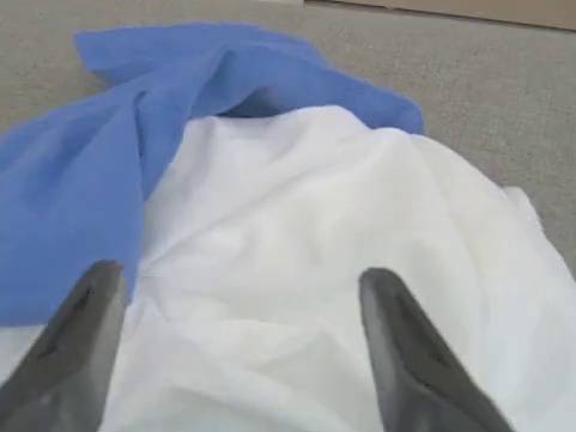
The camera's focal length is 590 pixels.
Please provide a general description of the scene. Two pieces of soft fabric, one blue and one white, lie loosely crumpled on a grey-brown surface. The blue piece is toward the upper left, while the white piece fills much of the centre and foreground. Two dark gripper fingers extend into view from the bottom of the photo.
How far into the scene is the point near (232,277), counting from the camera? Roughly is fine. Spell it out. Sixteen centimetres.
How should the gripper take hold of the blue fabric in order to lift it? Pinch a raised fold gently.
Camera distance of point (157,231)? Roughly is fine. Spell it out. Seventeen centimetres.
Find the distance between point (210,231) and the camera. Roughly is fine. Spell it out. Seventeen centimetres.
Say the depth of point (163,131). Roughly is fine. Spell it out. Seventeen centimetres.
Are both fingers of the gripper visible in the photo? Yes, both are visible.
